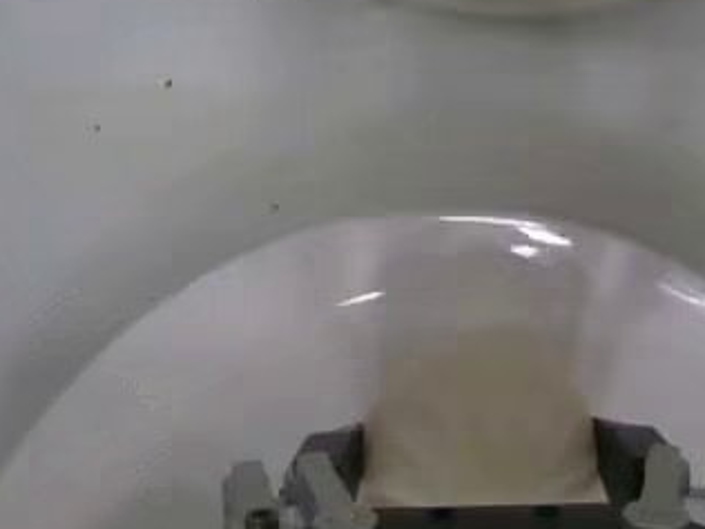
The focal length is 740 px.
(1) Measure the straight-line distance from the surface at 210,27 to the surface at 179,349. Round it.
Solution: Approximately 5 in
(2) Depth estimate for the surface at 179,349, please. Round it.
Solution: Approximately 9 in
(3) is the surface at 85,141 nearer to camera compared to the surface at 567,436
Reply YES or NO.
Solution: NO
(4) Estimate the distance that separates the surface at 85,141 and the surface at 257,56. Round it.
Solution: Approximately 3 in
(5) distance camera the surface at 210,27
Round it.
Solution: Approximately 11 in
